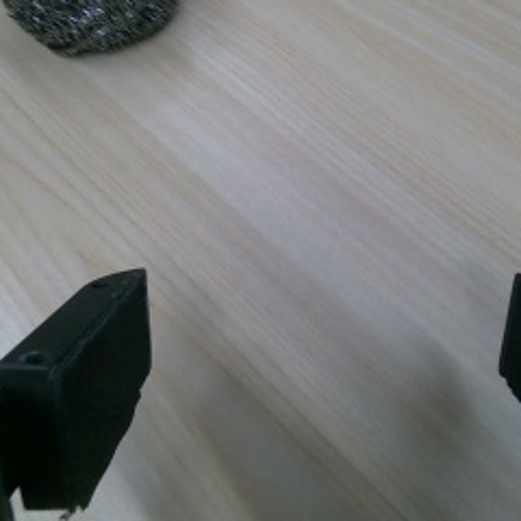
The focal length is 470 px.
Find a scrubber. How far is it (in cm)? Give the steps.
Pixel: (90, 22)
Edges: (20, 28), (163, 28)
Apparent size = 163 − 20 = 143 px
True size ≈ 4.5 cm
Distance from the camera = focal length × true size ÷ apparent size = 470 × 4.5 ÷ 143 = 14.8 cm
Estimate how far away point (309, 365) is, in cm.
12.1
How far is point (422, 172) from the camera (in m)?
0.141
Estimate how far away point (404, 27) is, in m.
0.161
